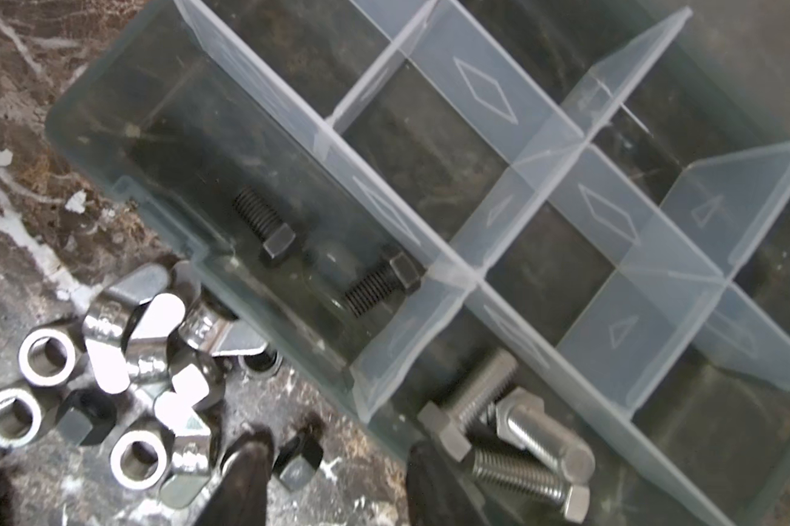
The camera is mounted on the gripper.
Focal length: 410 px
If the black hex-headed metal bolt at (396, 274) slid steadily rightward across the picture while the black nut at (85, 425) stayed put, would their side-to-side gap shrink at first? No
Pulling a string tight with the black nut at (85, 425) as the anchor and the black hex-headed metal bolt at (396, 274) as the far end, which way does it stretch in the image, right or left? Right
